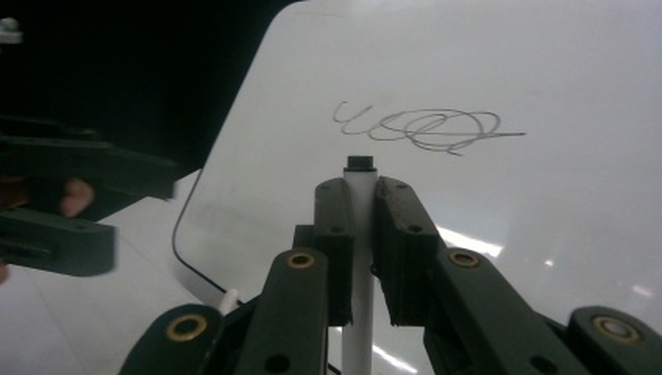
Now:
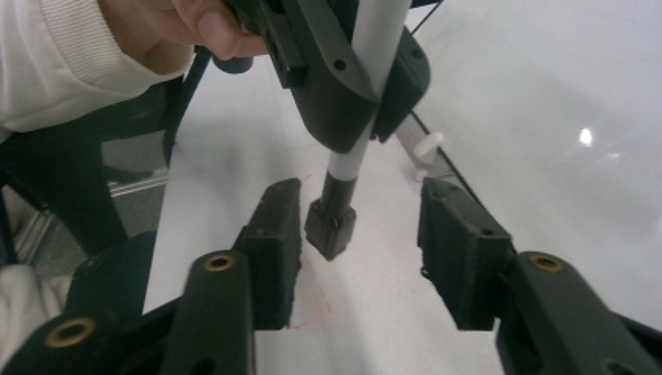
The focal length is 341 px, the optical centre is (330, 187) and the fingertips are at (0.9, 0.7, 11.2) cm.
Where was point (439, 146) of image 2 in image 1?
[237, 299]
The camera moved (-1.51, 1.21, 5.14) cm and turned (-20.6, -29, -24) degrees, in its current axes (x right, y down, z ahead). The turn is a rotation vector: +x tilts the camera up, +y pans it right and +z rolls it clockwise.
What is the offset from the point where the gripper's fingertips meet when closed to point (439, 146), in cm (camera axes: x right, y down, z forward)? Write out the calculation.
Same point in image 1: (237, 299)
Lens distortion: small
With the camera's turn undone = (237, 299) rotated by (20.6, 29, 24) degrees = (400, 164)
Disparity in x = 400 - 439 = -39 px
Pixels from centre = 400 - 330 = 70 px
Depth = (focal length · move right - pixels from centre · move ahead) / disparity = (341 · (-1.51) - 70 · 5.14) / (-39) = (-514.91 - 359.8) / (-39) = -874.71 / (-39) = 22.4 cm
Right of the camera = (x - centre x) · depth / focal length = (439 - 330) · 22.4 / 341 = 7.2 cm
Down from the camera = (y - centre y) · depth / focal length = (146 - 187) · 22.4 / 341 = -2.7 cm
Offset = (right, down, depth) - fingertips = (7.2, -2.7, 22.4) - (0.9, 0.7, 11.2) = (6.3, -3.4, 11.2) cm
Between the fingers? no
